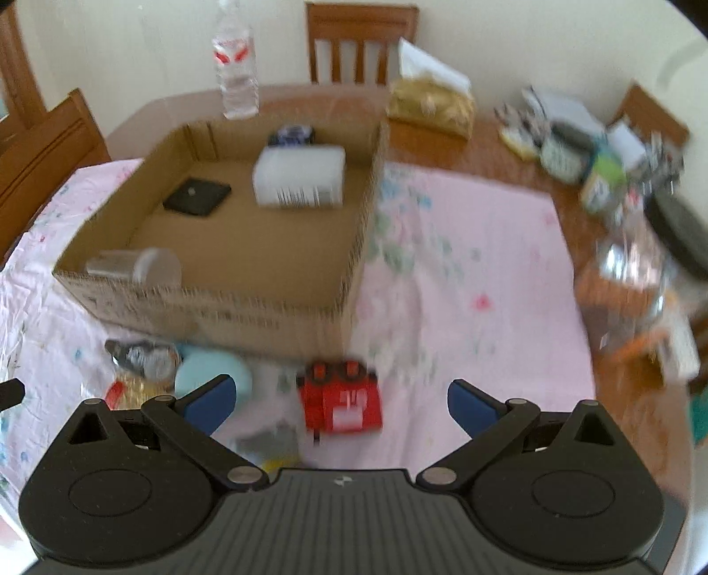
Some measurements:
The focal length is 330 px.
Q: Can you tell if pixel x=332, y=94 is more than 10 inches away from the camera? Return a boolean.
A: True
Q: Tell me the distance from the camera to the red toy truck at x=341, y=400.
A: Approximately 7.7 inches.
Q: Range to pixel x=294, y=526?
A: Approximately 1.7 inches.
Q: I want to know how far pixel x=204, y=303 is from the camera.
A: Approximately 7.0 inches.
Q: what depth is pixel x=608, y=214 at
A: Approximately 12.5 inches.
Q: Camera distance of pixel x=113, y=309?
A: Approximately 8.6 inches.
